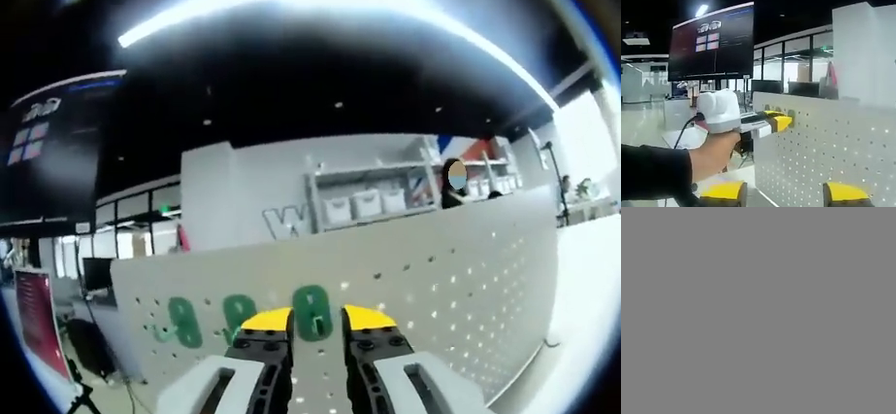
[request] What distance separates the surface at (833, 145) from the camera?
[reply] 12.2in
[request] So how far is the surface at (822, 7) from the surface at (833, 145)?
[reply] 128.4in
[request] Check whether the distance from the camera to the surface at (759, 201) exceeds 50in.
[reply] no
